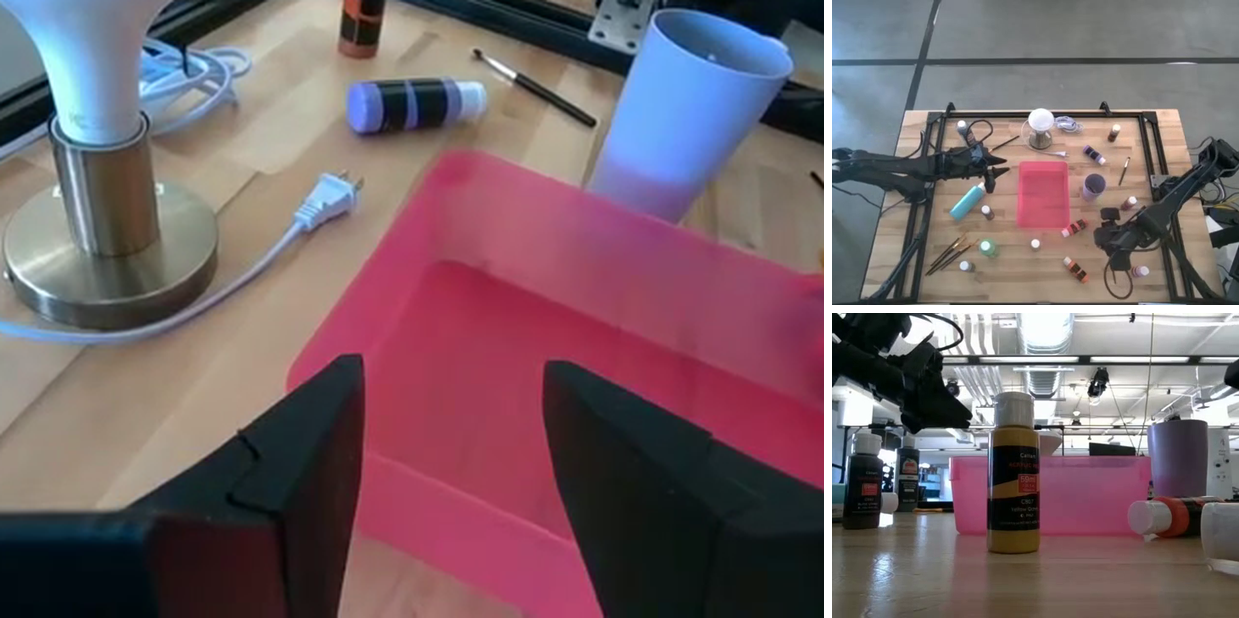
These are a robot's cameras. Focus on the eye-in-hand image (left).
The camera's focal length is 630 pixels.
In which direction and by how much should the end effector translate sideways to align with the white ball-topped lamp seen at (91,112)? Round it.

13 cm left

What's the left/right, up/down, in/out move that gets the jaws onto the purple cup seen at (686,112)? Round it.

14 cm right; 2 cm up; 25 cm forward

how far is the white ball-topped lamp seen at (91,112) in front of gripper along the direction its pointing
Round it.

16 cm

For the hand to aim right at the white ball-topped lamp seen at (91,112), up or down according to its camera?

up

